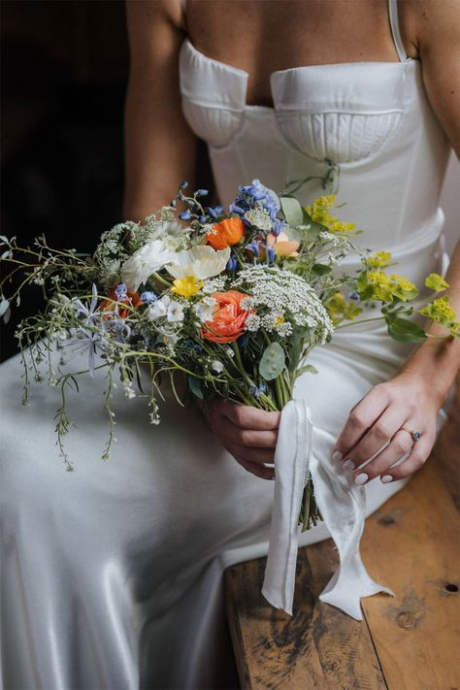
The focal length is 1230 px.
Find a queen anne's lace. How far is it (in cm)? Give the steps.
Location: (282, 302)
Opposite edges: (238, 277), (332, 331)
Span in pixels = √((332 − 238)² + (331 − 277)²) = 108 px
Physical span ≈ 11.6 cm
Distance from the camera = focal length × physical span / span in pixels = 1230 × 11.6 / 108 = 132.1 cm
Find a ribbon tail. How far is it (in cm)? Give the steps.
Location: (287, 504)
Opposite edges: (278, 607), (297, 401)
Span in pixels = √((297 − 278)² + (607 − 401)²) = 207 px
Physical span ≈ 23.4 cm
Distance from the camera = focal length × physical span / span in pixels = 1230 × 23.4 / 207 = 139.0 cm
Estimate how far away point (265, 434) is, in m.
1.38
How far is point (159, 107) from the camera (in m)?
1.77
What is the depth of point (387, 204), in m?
1.63
